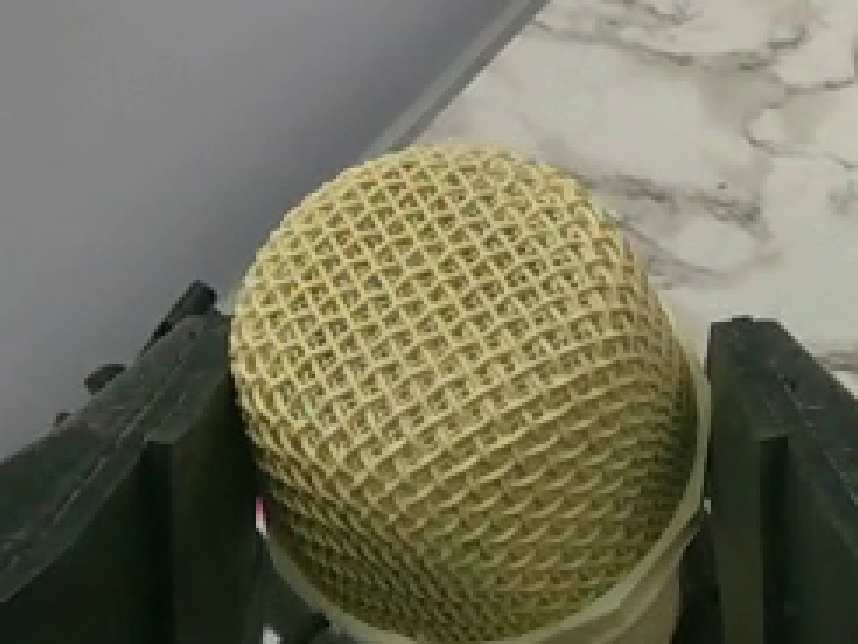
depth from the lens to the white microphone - 12.1 cm
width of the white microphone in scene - 4.9 cm
